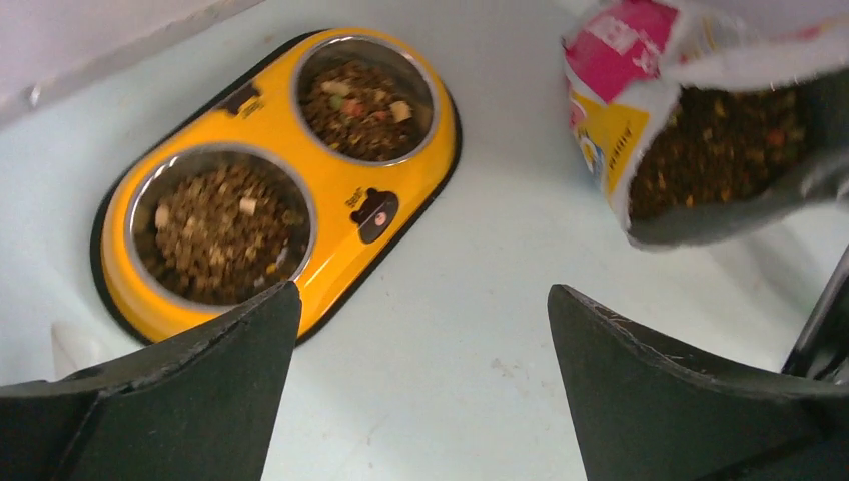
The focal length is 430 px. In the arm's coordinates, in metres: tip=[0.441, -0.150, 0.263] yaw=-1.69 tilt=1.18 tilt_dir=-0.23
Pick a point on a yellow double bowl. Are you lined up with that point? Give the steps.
Yellow double bowl: pixel (360, 199)
Going straight down, the gripper lands at: (350, 338)
Offset right in the picture ~ -0.001 m
Offset up in the picture ~ 0.115 m
Picture right, in the arm's axes = (cos(yaw), sin(yaw)) = (cos(-1.69), sin(-1.69)) = (-0.119, -0.993)
Picture up, in the arm's axes = (-sin(yaw), cos(yaw)) = (0.993, -0.119)
Move = offset right * picture right + offset up * picture up = -0.001 * (-0.119, -0.993) + 0.115 * (0.993, -0.119) = (0.114, -0.013) m
New position = tip + move = (0.441, -0.150) + (0.114, -0.013) = (0.555, -0.163) m
Distance to move = sqrt(0.114**2 + (-0.013)**2) = 0.115 m
Lined up (within 0.02 m)? 0.115 >= 0.02, so no
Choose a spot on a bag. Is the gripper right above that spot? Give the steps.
Bag: pixel (709, 104)
Going straight down, the gripper lands at: (350, 338)
Offset right in the picture ~ 0.305 m
Offset up in the picture ~ 0.208 m
Picture right, in the arm's axes = (cos(yaw), sin(yaw)) = (cos(-1.69), sin(-1.69)) = (-0.119, -0.993)
Picture up, in the arm's axes = (-sin(yaw), cos(yaw)) = (0.993, -0.119)
Move = offset right * picture right + offset up * picture up = 0.305 * (-0.119, -0.993) + 0.208 * (0.993, -0.119) = (0.170, -0.328) m
New position = tip + move = (0.441, -0.150) + (0.170, -0.328) = (0.611, -0.478) m
Distance to move = sqrt(0.170**2 + (-0.328)**2) = 0.369 m
Lined up (within 0.02 m)? 0.369 >= 0.02, so no
